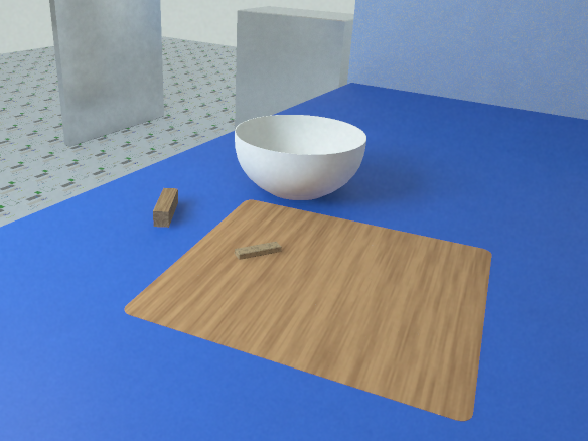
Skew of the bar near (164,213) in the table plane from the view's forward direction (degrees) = 3
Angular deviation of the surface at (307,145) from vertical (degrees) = 27
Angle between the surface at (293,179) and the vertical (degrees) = 19
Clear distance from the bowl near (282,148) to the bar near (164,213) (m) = 0.098
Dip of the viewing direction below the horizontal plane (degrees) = 26
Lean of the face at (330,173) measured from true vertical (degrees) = 12
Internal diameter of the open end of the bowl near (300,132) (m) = 0.190
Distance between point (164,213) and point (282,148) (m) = 0.275
